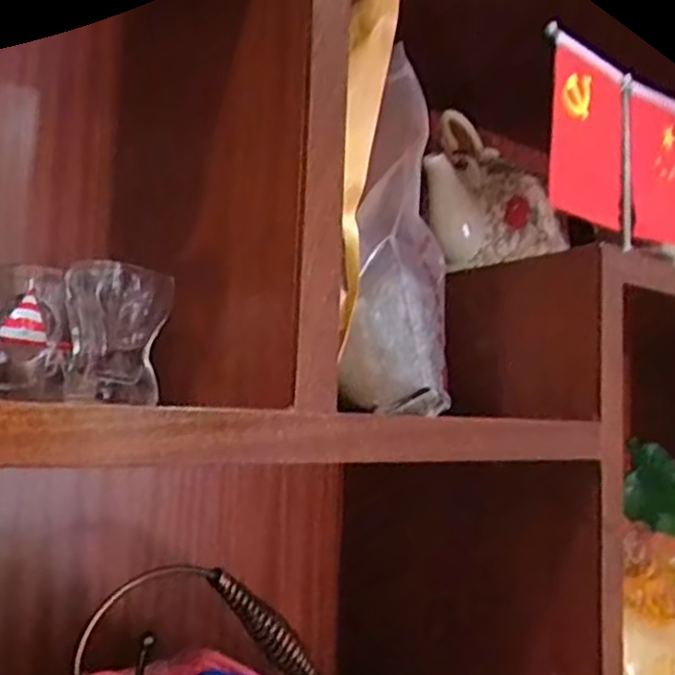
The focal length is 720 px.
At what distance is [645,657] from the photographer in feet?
1.616

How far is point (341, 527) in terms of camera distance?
1.827 ft

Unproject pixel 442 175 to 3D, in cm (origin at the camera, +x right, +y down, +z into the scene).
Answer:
(7.6, -11.7, 51.8)

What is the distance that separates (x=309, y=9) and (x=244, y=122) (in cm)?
6.1

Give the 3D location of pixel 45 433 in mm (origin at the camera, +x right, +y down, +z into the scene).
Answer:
(-90, 30, 220)

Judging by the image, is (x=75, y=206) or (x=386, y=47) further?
(x=75, y=206)

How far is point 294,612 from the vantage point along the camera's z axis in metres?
0.534

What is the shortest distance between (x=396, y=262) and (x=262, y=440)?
221 millimetres

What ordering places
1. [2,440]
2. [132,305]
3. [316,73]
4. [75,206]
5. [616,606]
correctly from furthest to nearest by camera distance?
[75,206] > [616,606] > [132,305] > [316,73] > [2,440]

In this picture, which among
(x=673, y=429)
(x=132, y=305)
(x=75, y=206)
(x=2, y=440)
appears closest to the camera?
(x=2, y=440)

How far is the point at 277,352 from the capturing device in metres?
0.287

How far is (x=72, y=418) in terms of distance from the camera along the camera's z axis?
225 mm

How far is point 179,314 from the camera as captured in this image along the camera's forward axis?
14.54 inches

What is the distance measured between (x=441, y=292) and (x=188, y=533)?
23.9 centimetres

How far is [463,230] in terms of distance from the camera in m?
0.536

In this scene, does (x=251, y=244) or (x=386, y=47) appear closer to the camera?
(x=251, y=244)

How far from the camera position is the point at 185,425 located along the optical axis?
247mm

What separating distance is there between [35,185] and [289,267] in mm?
241

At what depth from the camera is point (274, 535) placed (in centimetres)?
53.1

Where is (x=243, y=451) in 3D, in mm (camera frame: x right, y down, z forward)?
(-35, 42, 263)

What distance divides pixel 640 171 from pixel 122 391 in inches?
16.91

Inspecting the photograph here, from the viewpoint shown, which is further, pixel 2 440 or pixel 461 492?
pixel 461 492

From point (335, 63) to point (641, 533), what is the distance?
1.329 ft
